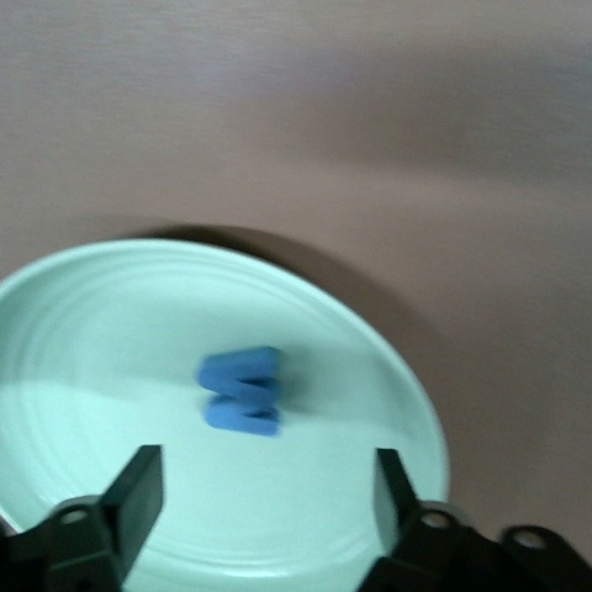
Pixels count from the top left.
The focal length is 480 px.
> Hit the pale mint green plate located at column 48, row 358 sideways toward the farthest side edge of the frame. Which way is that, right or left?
right
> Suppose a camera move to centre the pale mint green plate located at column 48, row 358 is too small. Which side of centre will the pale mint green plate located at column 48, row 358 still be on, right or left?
left
